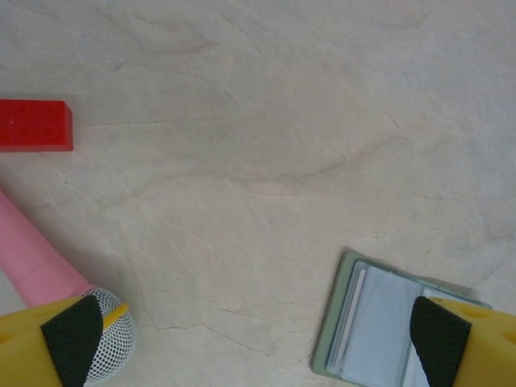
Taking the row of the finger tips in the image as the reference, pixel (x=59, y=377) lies below it.
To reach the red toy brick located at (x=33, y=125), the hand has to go left.
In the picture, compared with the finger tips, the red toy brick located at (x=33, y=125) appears higher.
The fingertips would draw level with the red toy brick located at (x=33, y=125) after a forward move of 14.3 centimetres.
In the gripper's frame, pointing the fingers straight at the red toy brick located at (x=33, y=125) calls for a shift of 14.9 centimetres left and 2.1 centimetres up.
